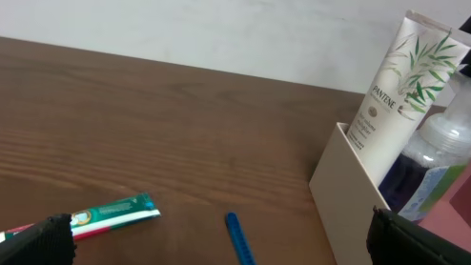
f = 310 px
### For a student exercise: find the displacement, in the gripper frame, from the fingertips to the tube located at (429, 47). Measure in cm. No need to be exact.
Right 16 cm, up 2 cm, forward 17 cm

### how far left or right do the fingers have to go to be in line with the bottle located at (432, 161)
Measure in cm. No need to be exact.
Right 20 cm

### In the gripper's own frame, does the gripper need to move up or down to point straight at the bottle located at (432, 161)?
Down

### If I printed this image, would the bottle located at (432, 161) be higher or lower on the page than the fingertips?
Higher

